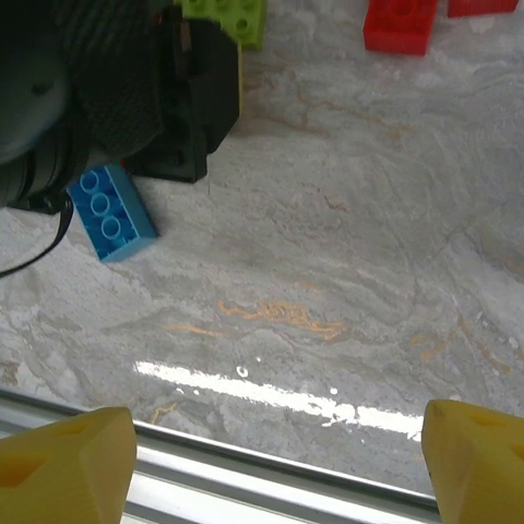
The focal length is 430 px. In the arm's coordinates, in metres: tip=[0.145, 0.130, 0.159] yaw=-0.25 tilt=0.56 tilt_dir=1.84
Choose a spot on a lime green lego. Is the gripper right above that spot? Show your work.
Lime green lego: at (241, 16)
Spot straight below the gripper: (355, 335)
Gap right in the picture ≈ -0.056 m
Gap up in the picture ≈ 0.181 m
Picture right, in the arm's axes = (cos(yaw), sin(yaw)) = (cos(-0.25), sin(-0.25)) = (0.969, -0.247)
Picture up, in the arm's axes = (-sin(yaw), cos(yaw)) = (0.247, 0.969)
Move = gap right × picture right + gap up × picture up = -0.056 × (0.969, -0.247) + 0.181 × (0.247, 0.969) = (-0.010, 0.189) m
Goal = tip + move = (0.145, 0.130) + (-0.010, 0.189) = (0.135, 0.319) m
Length of the move = √((-0.010)² + 0.189²) = 0.189 m
Lined up (within 0.02 m)? 0.189 ≥ 0.02, so no
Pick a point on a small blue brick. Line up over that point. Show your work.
Small blue brick: at (110, 207)
Spot straight below the gripper: (355, 335)
Gap right in the picture ≈ -0.138 m
Gap up in the picture ≈ 0.075 m
Picture right, in the arm's axes = (cos(yaw), sin(yaw)) = (cos(-0.25), sin(-0.25)) = (0.969, -0.247)
Picture up, in the arm's axes = (-sin(yaw), cos(yaw)) = (0.247, 0.969)
Move = gap right × picture right + gap up × picture up = -0.138 × (0.969, -0.247) + 0.075 × (0.247, 0.969) = (-0.115, 0.107) m
Goal = tip + move = (0.145, 0.130) + (-0.115, 0.107) = (0.030, 0.237) m
Length of the move = √((-0.115)² + 0.107²) = 0.157 m
Lined up to begin with (within 0.02 m)? 0.157 ≥ 0.02, so no
